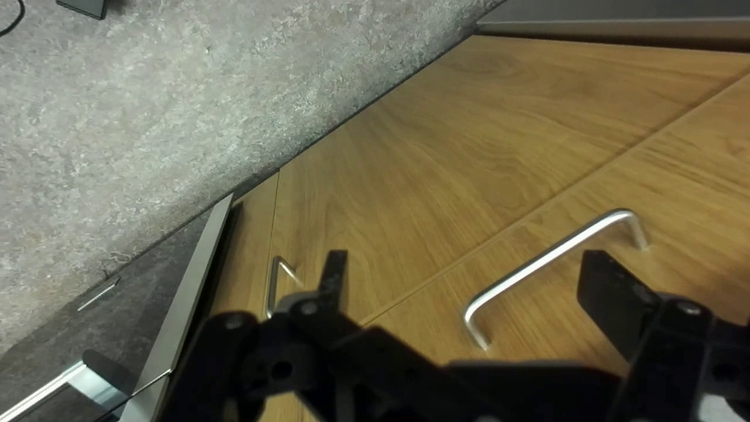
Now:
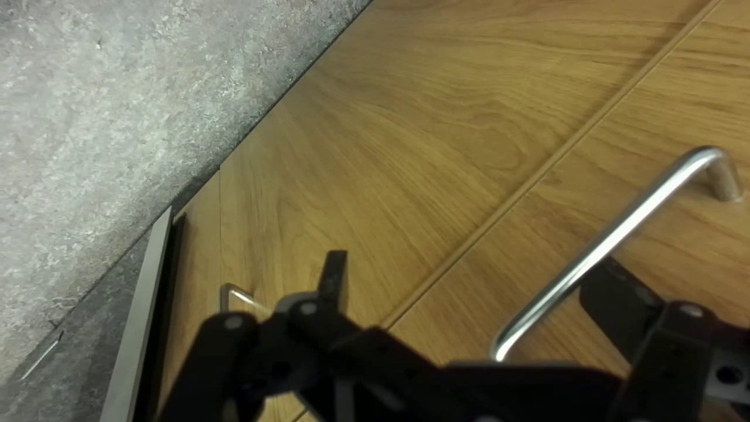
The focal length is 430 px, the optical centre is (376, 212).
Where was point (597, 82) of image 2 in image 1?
[587, 159]
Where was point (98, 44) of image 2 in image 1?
[207, 50]
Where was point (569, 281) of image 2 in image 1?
[523, 277]
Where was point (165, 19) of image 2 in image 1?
[265, 39]
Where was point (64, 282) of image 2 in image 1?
[124, 239]
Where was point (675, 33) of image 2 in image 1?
[649, 135]
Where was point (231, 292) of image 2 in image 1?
[280, 263]
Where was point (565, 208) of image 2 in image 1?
[540, 240]
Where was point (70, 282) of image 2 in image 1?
[129, 240]
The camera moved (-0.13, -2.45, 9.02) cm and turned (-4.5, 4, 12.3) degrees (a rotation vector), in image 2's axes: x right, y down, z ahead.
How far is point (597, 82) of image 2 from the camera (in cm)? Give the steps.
Match in image 1: (587, 159)
Lens distortion: small
Corrected for the turn = (587, 159) rotated by (4.5, -4, -12.3) degrees = (535, 86)
Disparity in x = 535 - 597 = -62 px
Pixels from centre = 535 - 376 = 159 px
Depth = (focal length * move right - pixels from centre * move ahead) / disparity = (430 * (-0.13) - 159 * 9.02) / (-62) = (-55.9 - 1434.18) / (-62) = -1490.08 / (-62) = 24.0 cm
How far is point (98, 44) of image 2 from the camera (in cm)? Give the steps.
Match in image 1: (207, 50)
Lens distortion: small
Corrected for the turn = (207, 50) rotated by (4.5, -4, -12.3) degrees = (129, 50)
Disparity in x = 129 - 98 = 31 px
Pixels from centre = 129 - 376 = -247 px
Depth = (focal length * move right - pixels from centre * move ahead) / disparity = (430 * (-0.13) - (-247) * 9.02) / 31 = (-55.9 - (-2227.94)) / 31 = 2172.04 / 31 = 70.1 cm
